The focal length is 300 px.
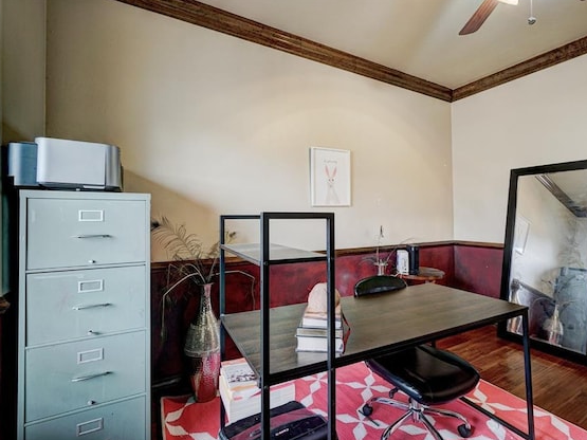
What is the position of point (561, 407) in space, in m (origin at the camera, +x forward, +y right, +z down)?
(1.93, 1.78, 1.25)

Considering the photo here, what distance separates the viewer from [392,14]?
2411 millimetres

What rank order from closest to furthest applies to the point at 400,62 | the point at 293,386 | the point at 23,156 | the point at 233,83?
1. the point at 23,156
2. the point at 293,386
3. the point at 233,83
4. the point at 400,62

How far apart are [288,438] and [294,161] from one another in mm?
2074

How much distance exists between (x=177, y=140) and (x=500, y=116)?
344 cm

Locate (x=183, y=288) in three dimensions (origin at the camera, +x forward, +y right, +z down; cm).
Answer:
(223, -80, 50)

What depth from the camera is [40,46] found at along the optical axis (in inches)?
72.9

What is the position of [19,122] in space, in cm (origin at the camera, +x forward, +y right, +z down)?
(158, -138, -49)

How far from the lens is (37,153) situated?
1433mm

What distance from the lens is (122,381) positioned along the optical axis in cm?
154

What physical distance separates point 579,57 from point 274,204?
10.4 ft

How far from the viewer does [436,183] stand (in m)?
3.68

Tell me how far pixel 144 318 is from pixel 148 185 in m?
0.99

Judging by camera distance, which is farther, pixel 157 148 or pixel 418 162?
pixel 418 162

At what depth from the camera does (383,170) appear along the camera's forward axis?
10.7 ft

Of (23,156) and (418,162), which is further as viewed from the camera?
(418,162)

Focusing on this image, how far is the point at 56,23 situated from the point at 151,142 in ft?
2.85

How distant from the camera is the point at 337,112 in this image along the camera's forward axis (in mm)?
2980

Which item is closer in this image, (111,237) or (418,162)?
(111,237)

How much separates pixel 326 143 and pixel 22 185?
7.31 ft

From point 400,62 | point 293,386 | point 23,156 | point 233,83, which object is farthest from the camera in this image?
point 400,62

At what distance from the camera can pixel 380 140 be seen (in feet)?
10.7

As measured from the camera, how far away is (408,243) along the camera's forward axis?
11.1 ft
